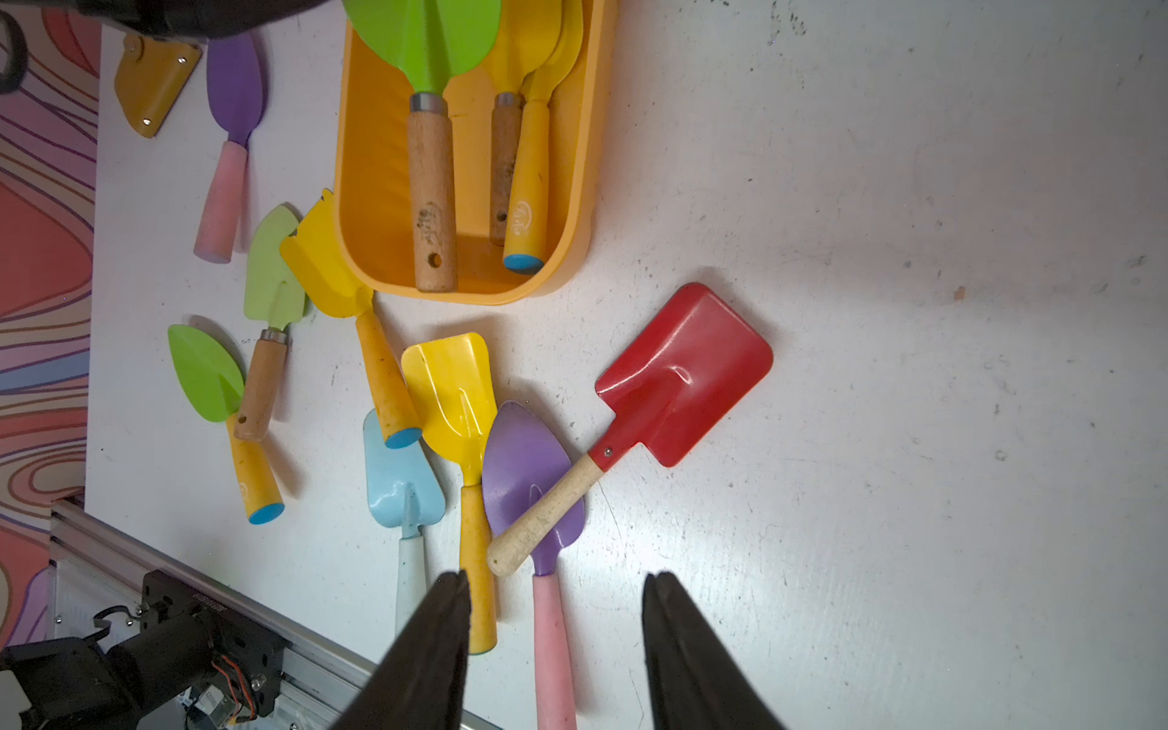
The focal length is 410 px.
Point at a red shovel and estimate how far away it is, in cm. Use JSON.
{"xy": [695, 358], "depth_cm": 24.1}
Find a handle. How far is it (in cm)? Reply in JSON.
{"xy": [513, 545], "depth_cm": 25.4}
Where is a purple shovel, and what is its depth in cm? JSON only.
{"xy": [233, 62], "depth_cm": 36.8}
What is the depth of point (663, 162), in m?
0.26
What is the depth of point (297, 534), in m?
0.37
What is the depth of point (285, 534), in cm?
37.3
